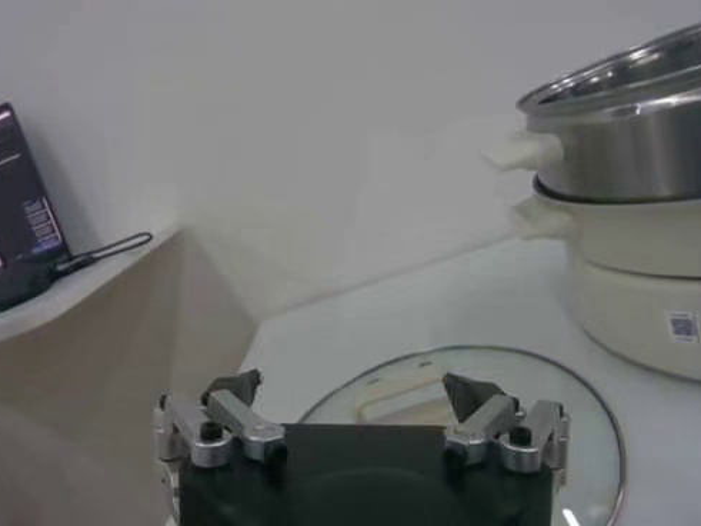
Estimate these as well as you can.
Question: how far past the cover at pixel (x=593, y=446) is the surface at (x=356, y=288), depth-wise
Give it in inches.
Answer: 16.9

Question: What's the camera depth reading for the surface at (x=326, y=318) in inches?
Answer: 27.4

Question: How far does the camera sit from the surface at (x=152, y=413) in inches?
Answer: 35.0

Question: How far back from the lens is the surface at (x=207, y=362) in inches?
Answer: 33.2

Question: How far off is the surface at (x=470, y=52) from whoever took this picture in inches?
Answer: 25.5

